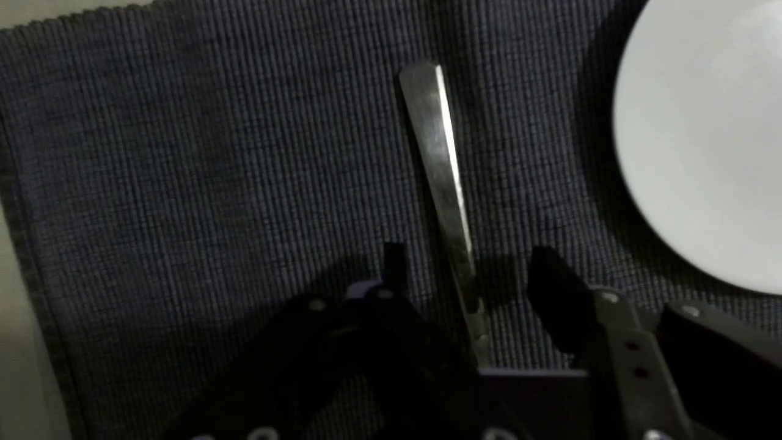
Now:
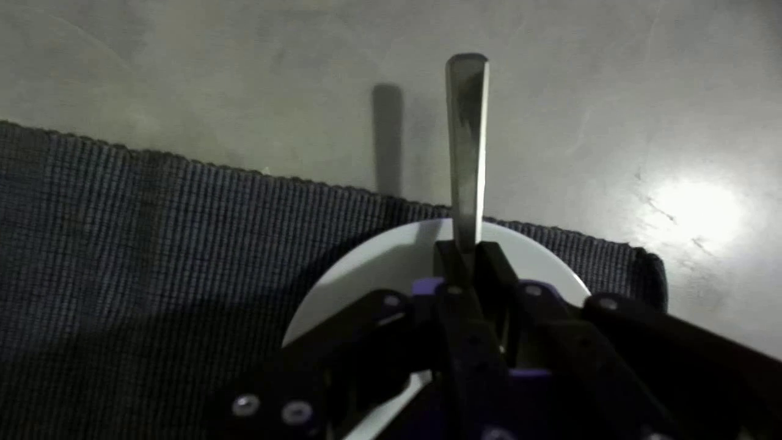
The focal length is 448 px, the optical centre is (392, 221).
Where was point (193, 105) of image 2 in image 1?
out of view
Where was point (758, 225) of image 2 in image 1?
out of view
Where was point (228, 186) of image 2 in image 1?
out of view
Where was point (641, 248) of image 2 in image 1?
out of view
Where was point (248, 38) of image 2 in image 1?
out of view
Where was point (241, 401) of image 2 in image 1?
on the gripper
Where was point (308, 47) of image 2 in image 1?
out of view
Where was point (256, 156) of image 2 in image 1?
out of view
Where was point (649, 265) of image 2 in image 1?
out of view
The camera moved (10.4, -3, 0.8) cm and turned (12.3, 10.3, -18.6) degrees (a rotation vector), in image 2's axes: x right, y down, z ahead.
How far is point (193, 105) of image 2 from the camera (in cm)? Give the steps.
Same point in image 1: out of view, so can't triangulate
Depth: about 18.6 cm
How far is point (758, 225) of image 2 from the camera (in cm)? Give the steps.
Same point in image 1: out of view, so can't triangulate
Depth: about 21.4 cm
